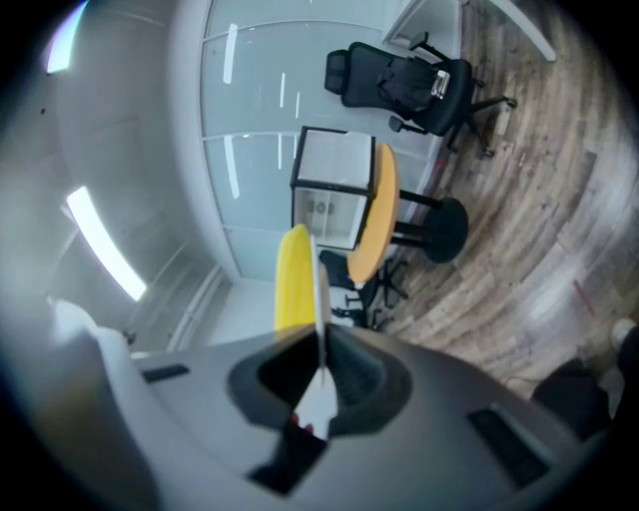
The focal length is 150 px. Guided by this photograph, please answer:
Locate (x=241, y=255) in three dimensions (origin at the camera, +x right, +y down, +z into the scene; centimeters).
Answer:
(-123.7, 3.9, 215.4)

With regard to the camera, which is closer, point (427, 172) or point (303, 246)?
point (303, 246)

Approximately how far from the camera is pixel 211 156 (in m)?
1.228

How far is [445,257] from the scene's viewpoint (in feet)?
3.178

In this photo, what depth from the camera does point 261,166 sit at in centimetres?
130.0

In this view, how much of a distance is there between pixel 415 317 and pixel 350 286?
0.861m

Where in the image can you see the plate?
(321,330)

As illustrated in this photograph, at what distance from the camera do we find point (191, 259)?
7.720 feet

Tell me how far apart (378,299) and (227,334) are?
2.380 m

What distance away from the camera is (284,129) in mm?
1075

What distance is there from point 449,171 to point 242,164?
1918 millimetres

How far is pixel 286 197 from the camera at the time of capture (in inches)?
59.19

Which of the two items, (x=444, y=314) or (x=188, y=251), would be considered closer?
(x=444, y=314)

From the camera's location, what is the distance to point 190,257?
231.5 cm

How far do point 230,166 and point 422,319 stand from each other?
238.1 cm

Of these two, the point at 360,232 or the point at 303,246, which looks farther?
the point at 360,232

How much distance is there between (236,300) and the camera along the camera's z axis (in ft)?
7.817

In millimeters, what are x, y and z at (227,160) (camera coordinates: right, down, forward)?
(-976, -956, 1263)

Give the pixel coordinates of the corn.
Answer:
(293, 278)
